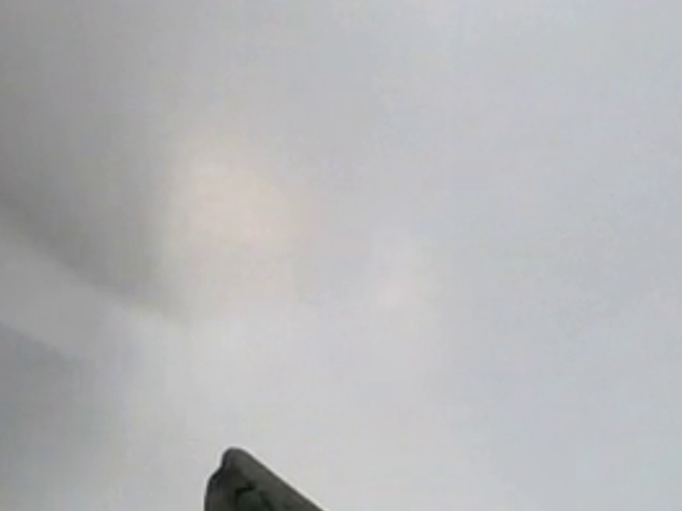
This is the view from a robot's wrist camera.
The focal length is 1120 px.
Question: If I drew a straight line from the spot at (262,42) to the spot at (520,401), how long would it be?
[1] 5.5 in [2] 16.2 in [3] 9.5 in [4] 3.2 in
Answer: [4]

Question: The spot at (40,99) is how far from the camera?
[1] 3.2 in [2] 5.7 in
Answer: [2]

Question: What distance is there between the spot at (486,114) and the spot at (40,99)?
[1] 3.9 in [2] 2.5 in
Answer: [2]

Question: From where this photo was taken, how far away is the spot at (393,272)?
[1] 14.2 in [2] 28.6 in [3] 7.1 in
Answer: [3]

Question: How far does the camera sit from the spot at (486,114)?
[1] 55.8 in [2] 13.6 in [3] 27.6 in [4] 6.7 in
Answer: [4]

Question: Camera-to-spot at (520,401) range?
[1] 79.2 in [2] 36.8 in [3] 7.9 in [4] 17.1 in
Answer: [3]

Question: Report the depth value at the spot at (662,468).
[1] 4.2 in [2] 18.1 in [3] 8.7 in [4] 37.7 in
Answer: [3]

